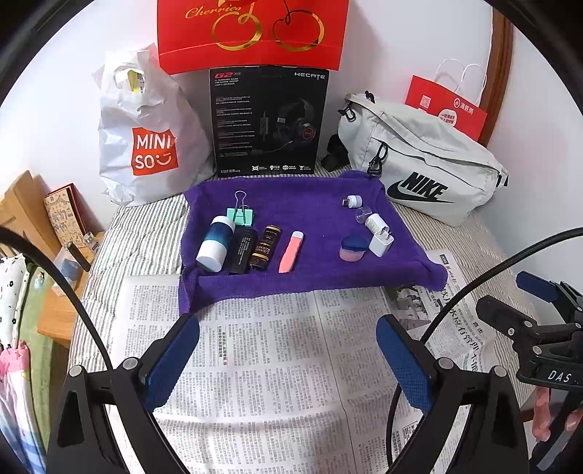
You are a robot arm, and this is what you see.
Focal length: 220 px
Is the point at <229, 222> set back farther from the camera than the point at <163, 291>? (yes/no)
yes

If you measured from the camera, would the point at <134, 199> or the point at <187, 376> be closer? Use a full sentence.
Of the point at <134, 199> and the point at <187, 376>, nearest the camera position is the point at <187, 376>.

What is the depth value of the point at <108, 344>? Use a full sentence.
Along the camera's viewing axis, the point at <108, 344> is 7.9 inches out.

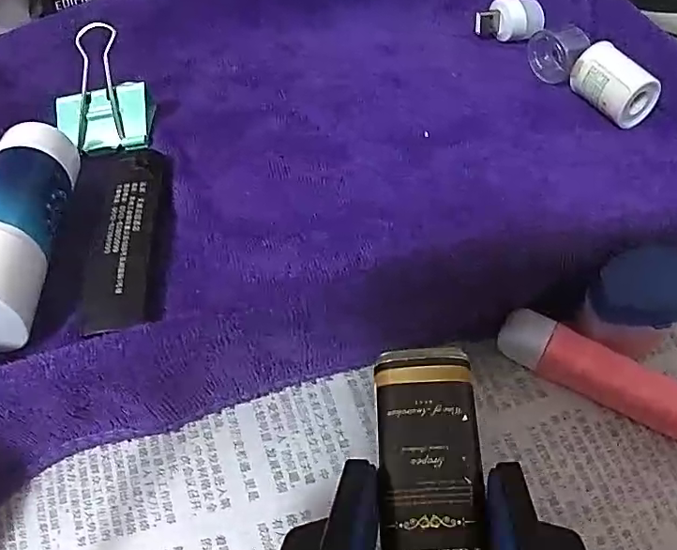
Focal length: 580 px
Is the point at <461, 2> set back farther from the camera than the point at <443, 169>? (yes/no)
yes

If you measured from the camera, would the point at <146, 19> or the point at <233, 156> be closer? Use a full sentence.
Of the point at <146, 19> and the point at <233, 156>, nearest the camera position is the point at <233, 156>.

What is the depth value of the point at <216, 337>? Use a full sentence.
Along the camera's viewing axis, the point at <216, 337> is 5.3 inches out.

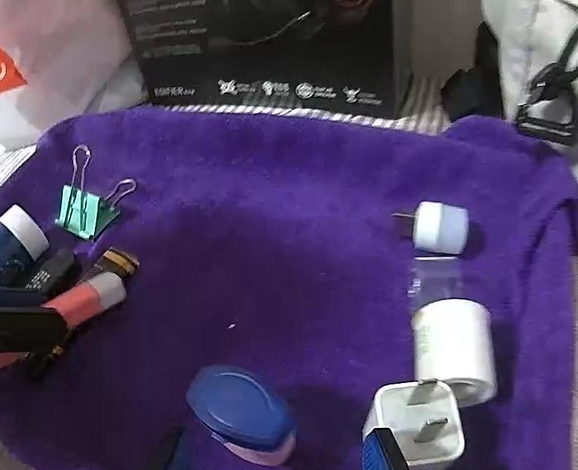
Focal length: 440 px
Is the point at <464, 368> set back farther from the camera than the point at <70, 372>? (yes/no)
no

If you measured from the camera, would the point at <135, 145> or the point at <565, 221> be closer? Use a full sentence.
Of the point at <135, 145> and the point at <565, 221>, nearest the camera position is the point at <565, 221>.

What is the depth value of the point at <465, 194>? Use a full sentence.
Along the camera's viewing axis, the point at <465, 194> is 8.3 inches out.

